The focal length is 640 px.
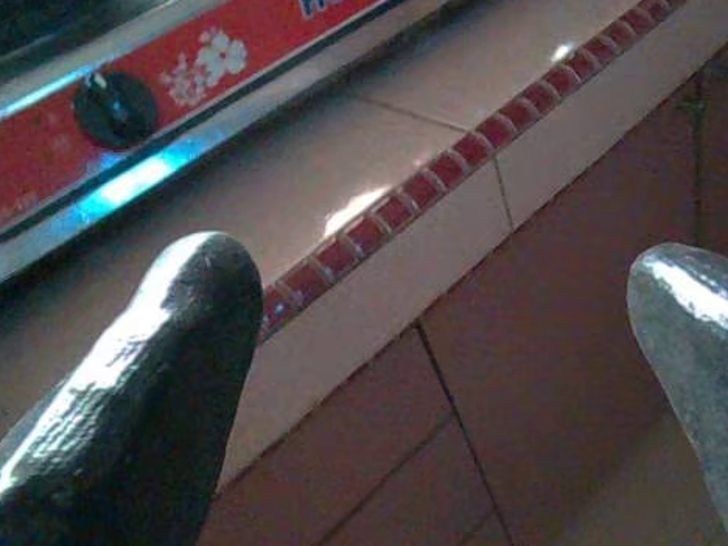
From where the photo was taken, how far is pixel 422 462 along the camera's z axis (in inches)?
20.52

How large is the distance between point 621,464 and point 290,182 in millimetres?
689

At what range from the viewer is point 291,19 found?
0.39 metres

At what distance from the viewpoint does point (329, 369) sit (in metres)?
0.34

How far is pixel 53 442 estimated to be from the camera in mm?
61

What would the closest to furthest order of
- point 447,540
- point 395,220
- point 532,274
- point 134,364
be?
point 134,364
point 395,220
point 532,274
point 447,540

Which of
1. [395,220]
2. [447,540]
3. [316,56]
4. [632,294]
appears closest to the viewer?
[632,294]

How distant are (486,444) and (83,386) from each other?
54.7cm

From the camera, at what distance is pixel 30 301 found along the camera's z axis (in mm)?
366

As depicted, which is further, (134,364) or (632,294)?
(632,294)

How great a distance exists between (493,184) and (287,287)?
0.14 meters

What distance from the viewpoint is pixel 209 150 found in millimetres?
381

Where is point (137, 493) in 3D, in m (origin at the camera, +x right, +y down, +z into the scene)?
(-0.022, 0.022, 0.064)

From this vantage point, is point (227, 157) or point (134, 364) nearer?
point (134, 364)

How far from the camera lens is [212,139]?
38.1 cm

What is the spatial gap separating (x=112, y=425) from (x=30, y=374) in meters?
0.29

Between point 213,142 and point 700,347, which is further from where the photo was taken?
point 213,142

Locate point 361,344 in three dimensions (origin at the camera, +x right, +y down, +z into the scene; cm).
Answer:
(-0.1, 3.9, 35.1)

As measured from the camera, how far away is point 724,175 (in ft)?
2.15

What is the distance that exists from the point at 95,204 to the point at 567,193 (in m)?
0.33

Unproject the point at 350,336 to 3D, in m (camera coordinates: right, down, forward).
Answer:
(-0.006, 0.034, 0.343)

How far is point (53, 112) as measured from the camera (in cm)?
34.6

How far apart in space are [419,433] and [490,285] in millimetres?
130
